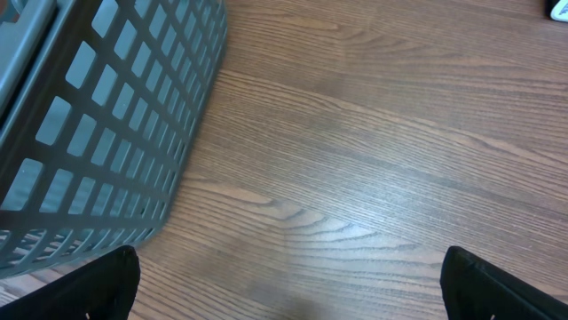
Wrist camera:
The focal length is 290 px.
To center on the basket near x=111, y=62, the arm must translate left.
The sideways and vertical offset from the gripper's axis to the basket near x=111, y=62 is 11.2 cm left and 4.8 cm up.
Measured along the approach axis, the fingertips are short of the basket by 12.3 cm.
